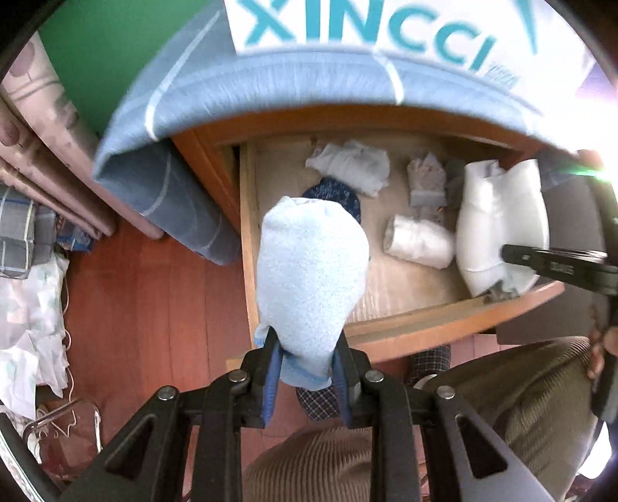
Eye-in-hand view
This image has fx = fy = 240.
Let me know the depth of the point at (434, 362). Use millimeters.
around 412 millimetres
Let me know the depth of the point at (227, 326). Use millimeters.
around 521 millimetres
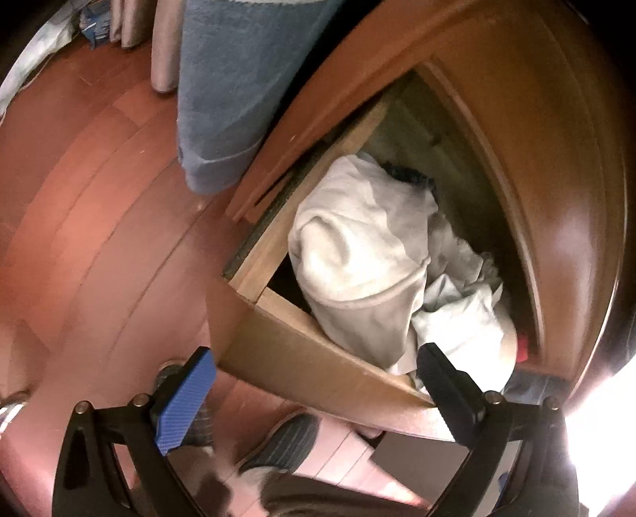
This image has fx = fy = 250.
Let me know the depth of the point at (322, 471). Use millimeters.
around 438 millimetres
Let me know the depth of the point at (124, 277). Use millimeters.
around 309 millimetres
